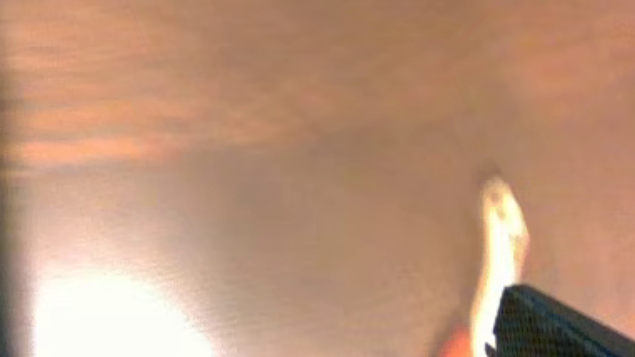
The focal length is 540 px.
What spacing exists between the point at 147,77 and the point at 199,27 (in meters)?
0.056

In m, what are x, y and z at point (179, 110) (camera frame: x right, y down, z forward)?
(-0.105, -0.051, 0.400)

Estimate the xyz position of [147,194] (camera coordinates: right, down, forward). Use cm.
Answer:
(-12.8, 1.2, 39.6)

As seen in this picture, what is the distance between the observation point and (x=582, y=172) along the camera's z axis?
471mm

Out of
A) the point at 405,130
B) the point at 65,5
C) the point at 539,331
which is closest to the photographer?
the point at 539,331

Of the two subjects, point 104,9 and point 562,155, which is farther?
point 562,155

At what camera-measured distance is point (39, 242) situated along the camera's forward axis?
1.245ft

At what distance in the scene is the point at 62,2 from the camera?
0.378 meters

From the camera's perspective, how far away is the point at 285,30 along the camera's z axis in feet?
1.366

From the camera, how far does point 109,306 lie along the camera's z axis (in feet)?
1.286

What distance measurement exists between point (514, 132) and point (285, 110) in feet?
0.605

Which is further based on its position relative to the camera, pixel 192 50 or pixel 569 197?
pixel 569 197

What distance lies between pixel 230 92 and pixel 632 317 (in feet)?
1.198

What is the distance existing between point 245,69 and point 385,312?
216mm

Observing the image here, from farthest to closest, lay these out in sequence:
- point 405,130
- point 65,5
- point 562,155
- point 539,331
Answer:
point 562,155 → point 405,130 → point 65,5 → point 539,331

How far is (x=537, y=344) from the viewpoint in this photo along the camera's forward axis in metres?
0.092

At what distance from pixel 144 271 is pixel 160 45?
17.1 centimetres

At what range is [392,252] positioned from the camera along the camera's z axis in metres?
0.438

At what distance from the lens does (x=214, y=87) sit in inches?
15.96

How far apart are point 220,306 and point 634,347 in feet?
1.177

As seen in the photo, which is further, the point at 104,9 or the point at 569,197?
the point at 569,197

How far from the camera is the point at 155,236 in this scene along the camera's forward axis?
39.8cm

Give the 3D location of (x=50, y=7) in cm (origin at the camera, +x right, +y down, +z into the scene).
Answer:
(-20.2, -12.9, 37.6)
